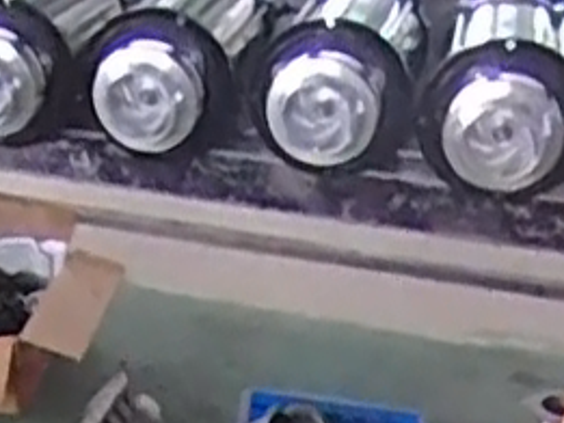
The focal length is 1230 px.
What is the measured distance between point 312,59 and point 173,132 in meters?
0.144

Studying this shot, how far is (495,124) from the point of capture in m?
1.060

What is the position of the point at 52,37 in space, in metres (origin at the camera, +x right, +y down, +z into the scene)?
(-0.214, -0.163, 1.152)

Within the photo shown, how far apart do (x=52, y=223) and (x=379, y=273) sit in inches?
27.78

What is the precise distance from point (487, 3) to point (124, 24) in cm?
38.4

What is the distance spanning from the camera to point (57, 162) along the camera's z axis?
1230mm

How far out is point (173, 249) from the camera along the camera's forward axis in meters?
2.529

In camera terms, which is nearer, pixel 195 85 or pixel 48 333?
pixel 195 85

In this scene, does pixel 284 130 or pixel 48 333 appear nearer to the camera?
pixel 284 130

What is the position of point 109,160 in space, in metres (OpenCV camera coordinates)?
(-0.167, -0.050, 1.191)

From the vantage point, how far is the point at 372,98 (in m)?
1.086

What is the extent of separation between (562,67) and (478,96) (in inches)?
3.32

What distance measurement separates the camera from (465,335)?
2588mm

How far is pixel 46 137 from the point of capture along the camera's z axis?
1175 mm

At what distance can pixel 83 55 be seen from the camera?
115.8 centimetres

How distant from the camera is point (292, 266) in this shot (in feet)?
8.673

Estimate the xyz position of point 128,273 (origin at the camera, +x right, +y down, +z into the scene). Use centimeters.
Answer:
(-29.7, 11.9, 237.5)

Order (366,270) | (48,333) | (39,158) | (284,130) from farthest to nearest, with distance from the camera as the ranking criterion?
(366,270), (48,333), (39,158), (284,130)

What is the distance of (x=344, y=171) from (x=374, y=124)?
5.4cm

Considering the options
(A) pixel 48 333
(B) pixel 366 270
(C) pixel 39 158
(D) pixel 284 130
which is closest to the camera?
(D) pixel 284 130

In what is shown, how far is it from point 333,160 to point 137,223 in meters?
1.456

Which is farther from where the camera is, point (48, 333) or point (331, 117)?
point (48, 333)

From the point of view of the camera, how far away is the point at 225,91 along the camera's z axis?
1.148 m
